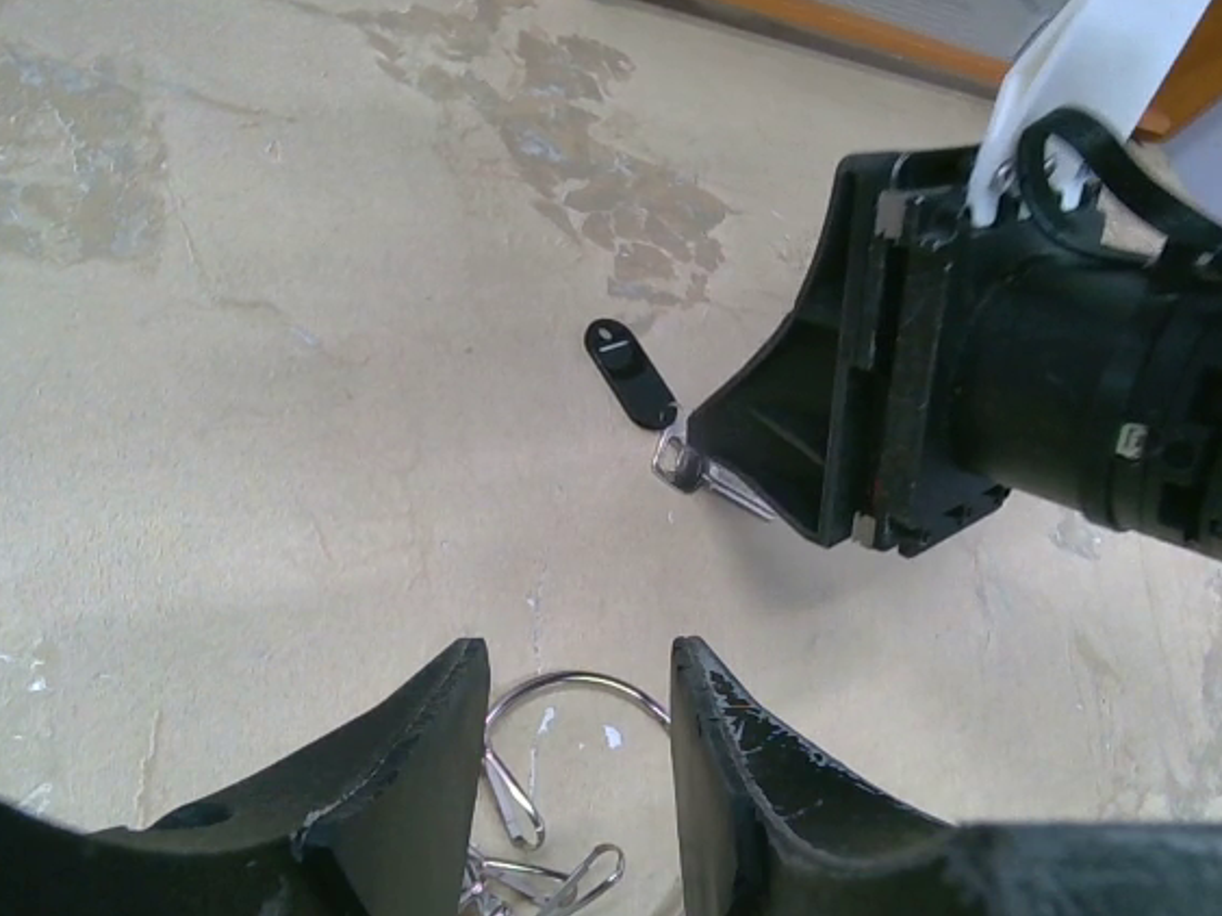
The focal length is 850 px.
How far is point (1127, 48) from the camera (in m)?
0.179
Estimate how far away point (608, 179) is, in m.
0.355
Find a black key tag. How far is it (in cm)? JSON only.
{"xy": [637, 383], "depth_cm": 31.5}
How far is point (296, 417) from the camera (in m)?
0.252
